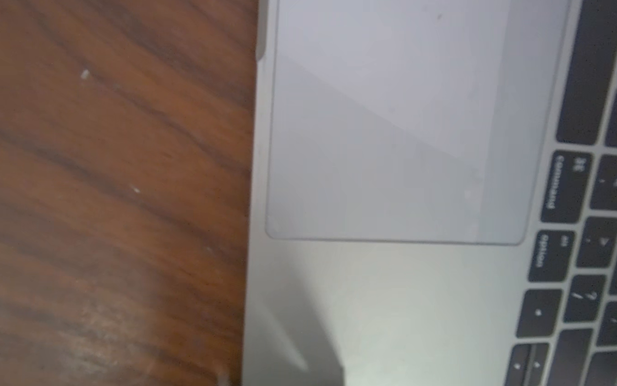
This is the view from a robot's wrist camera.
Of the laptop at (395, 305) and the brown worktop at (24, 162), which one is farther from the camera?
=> laptop
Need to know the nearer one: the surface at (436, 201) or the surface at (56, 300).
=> surface at (56, 300)
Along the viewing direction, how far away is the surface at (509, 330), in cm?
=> 12.0
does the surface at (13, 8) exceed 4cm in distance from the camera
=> yes
